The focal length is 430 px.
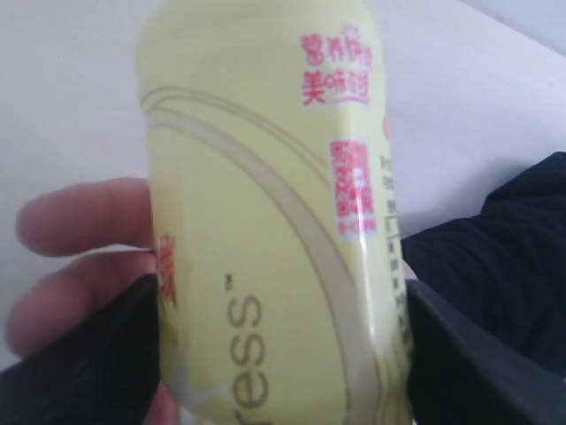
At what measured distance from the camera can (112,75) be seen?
0.239 metres

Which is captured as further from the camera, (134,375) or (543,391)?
(134,375)

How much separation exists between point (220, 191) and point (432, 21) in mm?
381

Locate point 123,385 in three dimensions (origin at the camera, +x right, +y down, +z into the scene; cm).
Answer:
(-3.2, 3.9, 9.0)

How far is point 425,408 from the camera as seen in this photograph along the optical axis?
98 millimetres

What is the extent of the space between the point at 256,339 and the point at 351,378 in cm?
2.0

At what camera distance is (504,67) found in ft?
1.485

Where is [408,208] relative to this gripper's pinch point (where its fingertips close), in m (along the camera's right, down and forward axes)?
(0.099, -0.019, 0.226)

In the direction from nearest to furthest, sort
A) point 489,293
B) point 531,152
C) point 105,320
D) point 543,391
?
point 543,391
point 105,320
point 489,293
point 531,152

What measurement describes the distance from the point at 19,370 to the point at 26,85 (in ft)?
0.605

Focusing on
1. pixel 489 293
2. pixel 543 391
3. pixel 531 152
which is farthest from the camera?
pixel 531 152

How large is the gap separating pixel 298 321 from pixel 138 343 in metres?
0.038

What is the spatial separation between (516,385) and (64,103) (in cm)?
22.6

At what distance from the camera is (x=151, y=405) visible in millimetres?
113

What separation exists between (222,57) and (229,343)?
5.9cm

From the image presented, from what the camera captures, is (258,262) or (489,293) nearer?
(258,262)

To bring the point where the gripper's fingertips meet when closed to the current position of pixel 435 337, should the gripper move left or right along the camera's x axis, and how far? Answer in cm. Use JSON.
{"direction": "right", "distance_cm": 3.1}

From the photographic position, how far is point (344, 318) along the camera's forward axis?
86 mm

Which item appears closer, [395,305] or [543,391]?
[543,391]

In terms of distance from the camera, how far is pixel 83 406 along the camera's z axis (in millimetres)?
71

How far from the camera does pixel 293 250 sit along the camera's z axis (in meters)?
0.086

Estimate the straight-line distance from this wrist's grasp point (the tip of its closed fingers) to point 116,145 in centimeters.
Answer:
15.6

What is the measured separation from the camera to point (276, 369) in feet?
0.272

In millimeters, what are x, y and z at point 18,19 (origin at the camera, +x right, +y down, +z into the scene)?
(-131, -86, 218)

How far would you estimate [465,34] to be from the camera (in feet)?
1.396

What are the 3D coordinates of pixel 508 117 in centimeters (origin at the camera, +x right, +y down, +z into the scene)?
(22.8, -7.6, 44.2)

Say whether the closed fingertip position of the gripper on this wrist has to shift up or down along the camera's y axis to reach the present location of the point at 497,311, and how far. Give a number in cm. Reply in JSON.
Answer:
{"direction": "down", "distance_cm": 4.7}
